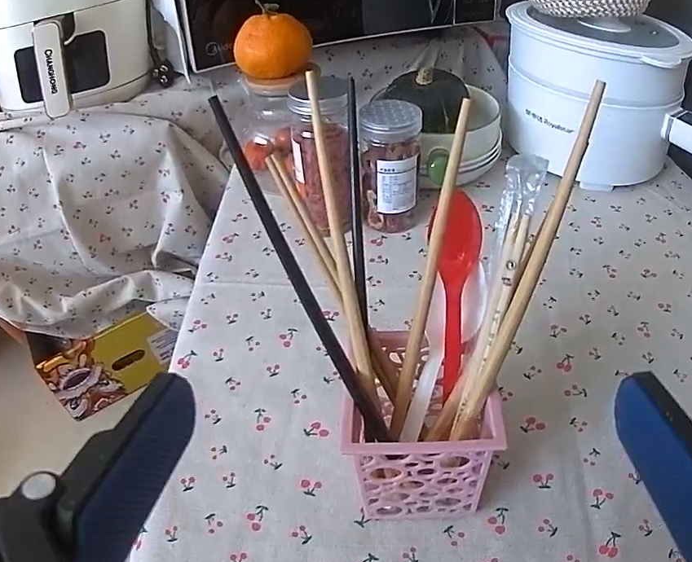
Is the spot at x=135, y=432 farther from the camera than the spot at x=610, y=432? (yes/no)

No.

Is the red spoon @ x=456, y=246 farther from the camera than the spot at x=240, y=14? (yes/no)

No.

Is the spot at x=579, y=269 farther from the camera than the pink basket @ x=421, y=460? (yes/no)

Yes.

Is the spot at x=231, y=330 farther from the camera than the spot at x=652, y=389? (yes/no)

Yes.

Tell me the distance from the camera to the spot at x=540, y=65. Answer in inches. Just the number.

18.5

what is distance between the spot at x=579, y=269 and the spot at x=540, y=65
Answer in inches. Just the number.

8.7

